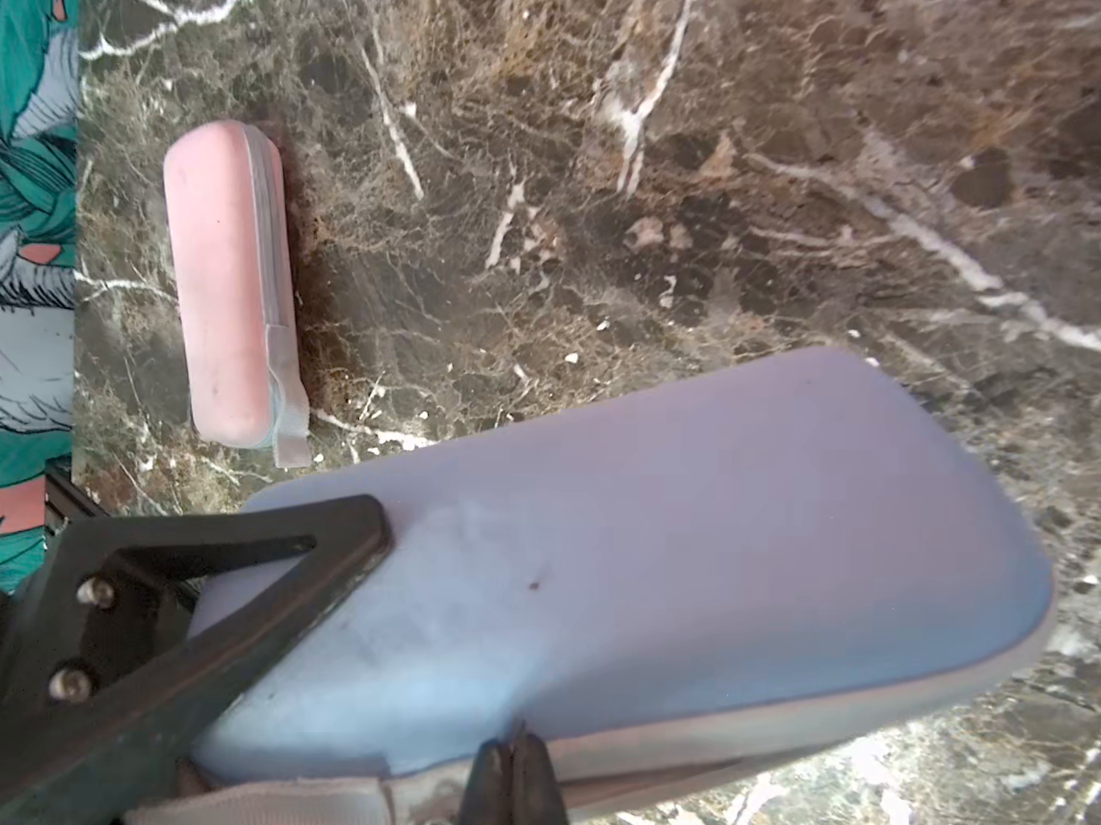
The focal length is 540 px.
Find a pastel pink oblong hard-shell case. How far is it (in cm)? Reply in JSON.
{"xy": [223, 175], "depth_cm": 30.4}
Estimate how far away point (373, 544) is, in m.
0.115
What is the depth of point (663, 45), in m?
0.220
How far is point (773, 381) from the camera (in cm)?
11.5
